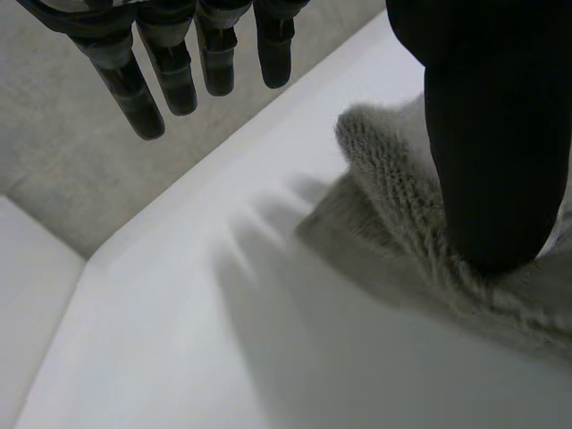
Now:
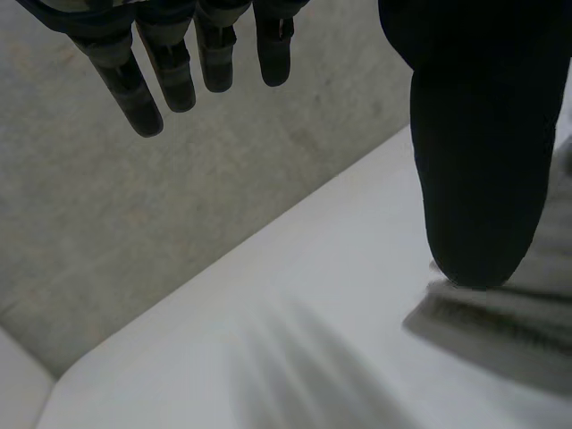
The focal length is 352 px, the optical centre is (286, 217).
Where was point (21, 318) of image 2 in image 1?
[36, 196]
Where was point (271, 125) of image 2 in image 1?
out of view
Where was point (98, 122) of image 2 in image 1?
out of view
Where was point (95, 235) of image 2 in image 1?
[101, 95]
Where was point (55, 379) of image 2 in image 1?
[86, 259]
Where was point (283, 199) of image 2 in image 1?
[318, 47]
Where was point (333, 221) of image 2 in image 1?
[391, 43]
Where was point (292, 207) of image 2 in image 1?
[329, 57]
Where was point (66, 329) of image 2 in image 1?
[88, 207]
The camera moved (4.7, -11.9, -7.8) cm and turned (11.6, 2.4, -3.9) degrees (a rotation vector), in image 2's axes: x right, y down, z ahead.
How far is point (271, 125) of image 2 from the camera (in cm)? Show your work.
Match in image 1: out of view, so can't triangulate
Depth by eye ≈ 66.5 cm
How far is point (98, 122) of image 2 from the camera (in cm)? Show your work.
Match in image 1: out of view, so can't triangulate
Depth by eye ≈ 56.3 cm
